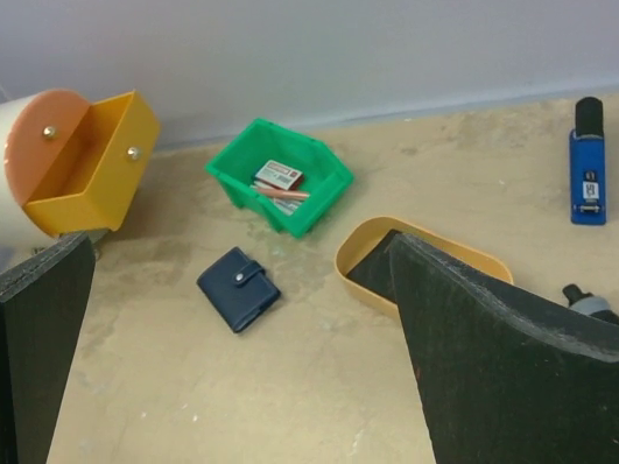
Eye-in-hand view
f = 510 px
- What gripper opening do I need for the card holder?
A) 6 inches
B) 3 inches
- B
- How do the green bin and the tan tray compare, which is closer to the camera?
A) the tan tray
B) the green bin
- A
